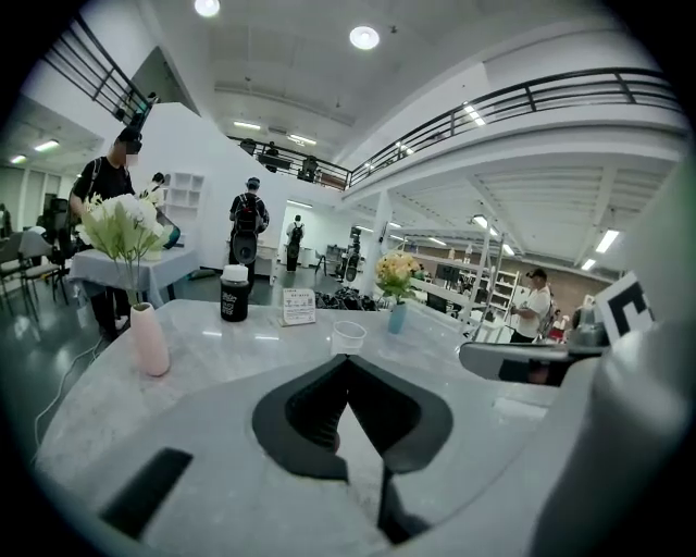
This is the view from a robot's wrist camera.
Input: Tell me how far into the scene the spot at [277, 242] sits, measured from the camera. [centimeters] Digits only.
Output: 325.4
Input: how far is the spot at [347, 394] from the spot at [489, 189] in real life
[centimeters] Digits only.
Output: 366.6
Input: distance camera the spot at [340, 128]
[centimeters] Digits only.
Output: 468.9
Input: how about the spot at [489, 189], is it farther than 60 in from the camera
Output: Yes
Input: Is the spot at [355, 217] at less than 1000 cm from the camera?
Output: Yes
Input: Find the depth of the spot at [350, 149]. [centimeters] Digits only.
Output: 490.9
